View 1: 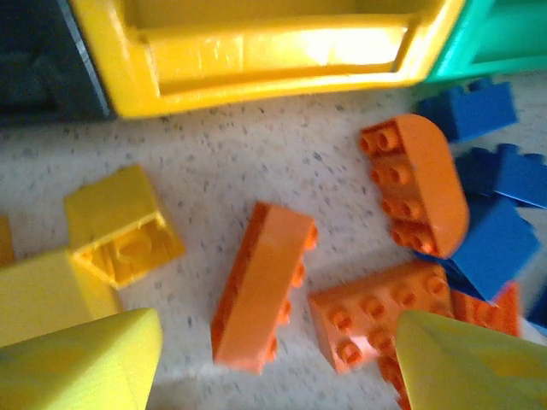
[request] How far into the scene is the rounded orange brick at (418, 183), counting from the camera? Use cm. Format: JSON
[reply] {"estimate_cm": 13.7}
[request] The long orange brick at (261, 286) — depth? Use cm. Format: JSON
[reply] {"estimate_cm": 12.5}
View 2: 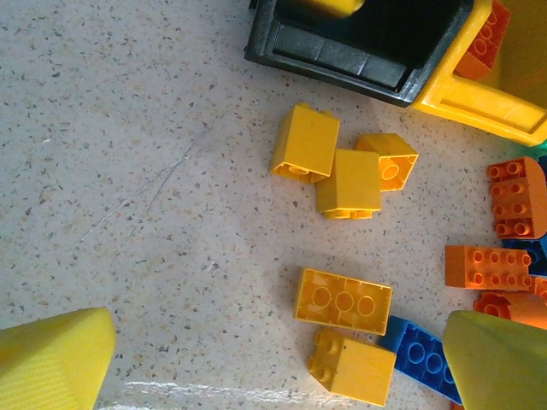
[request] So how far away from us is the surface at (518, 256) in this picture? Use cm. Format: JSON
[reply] {"estimate_cm": 25.5}
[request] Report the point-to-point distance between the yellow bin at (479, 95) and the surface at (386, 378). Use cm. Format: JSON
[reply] {"estimate_cm": 20.0}
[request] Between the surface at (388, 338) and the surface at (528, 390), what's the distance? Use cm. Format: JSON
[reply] {"estimate_cm": 17.1}
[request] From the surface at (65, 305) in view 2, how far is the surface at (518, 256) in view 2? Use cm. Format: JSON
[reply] {"estimate_cm": 31.5}
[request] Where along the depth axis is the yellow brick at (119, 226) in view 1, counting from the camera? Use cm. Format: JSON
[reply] {"estimate_cm": 11.5}
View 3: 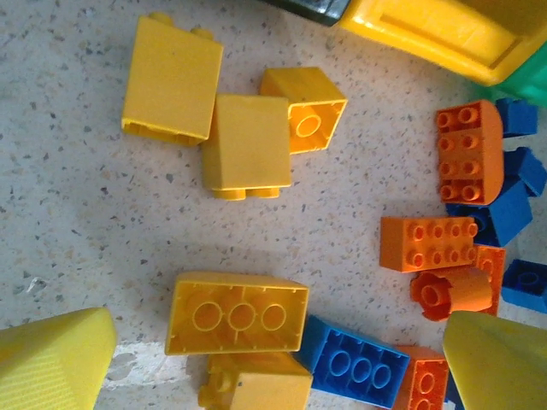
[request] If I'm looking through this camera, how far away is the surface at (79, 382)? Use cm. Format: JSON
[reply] {"estimate_cm": 7.8}
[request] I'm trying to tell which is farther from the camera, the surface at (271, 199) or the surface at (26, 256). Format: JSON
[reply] {"estimate": "surface at (271, 199)"}
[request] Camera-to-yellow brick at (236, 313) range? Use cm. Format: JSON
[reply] {"estimate_cm": 15.1}
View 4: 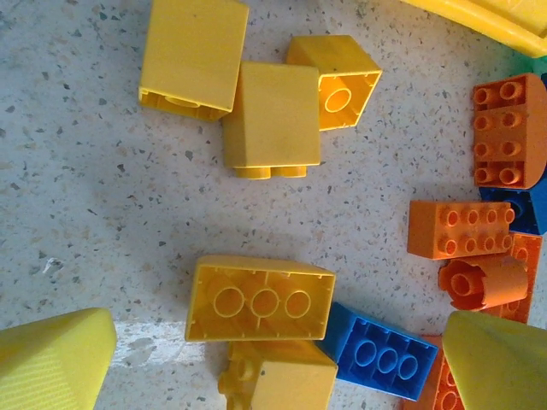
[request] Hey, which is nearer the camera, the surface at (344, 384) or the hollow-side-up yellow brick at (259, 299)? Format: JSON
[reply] {"estimate": "hollow-side-up yellow brick at (259, 299)"}
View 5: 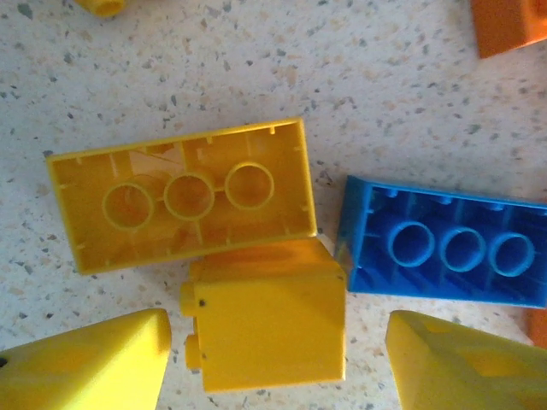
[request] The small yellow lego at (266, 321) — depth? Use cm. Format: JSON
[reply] {"estimate_cm": 8.4}
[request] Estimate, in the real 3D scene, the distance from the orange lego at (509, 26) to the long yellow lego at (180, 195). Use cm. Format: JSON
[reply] {"estimate_cm": 10.3}
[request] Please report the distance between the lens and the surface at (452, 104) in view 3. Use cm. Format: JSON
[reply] {"estimate_cm": 23.1}
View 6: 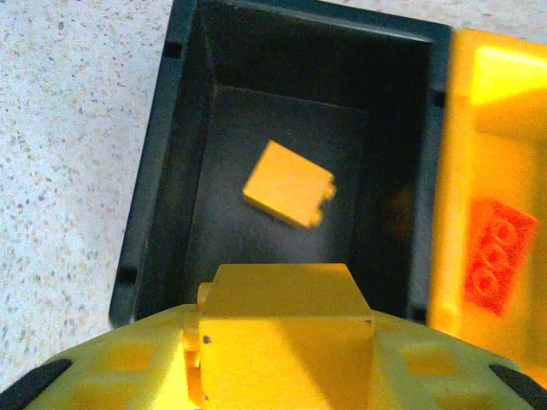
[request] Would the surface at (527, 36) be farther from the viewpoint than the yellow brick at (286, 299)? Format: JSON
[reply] {"estimate": true}
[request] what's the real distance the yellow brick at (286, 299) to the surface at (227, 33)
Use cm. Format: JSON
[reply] {"estimate_cm": 13.2}
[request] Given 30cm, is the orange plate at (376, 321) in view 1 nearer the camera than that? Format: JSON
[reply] {"estimate": true}
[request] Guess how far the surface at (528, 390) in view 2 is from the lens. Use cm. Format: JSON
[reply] {"estimate_cm": 6.4}
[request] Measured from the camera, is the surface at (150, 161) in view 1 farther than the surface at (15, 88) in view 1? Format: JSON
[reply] {"estimate": true}
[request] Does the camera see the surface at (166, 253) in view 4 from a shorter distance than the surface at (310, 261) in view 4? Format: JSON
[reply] {"estimate": true}
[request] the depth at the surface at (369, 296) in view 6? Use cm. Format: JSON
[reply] {"estimate_cm": 16.5}
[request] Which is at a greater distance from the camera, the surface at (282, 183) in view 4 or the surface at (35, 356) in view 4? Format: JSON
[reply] {"estimate": "surface at (282, 183) in view 4"}
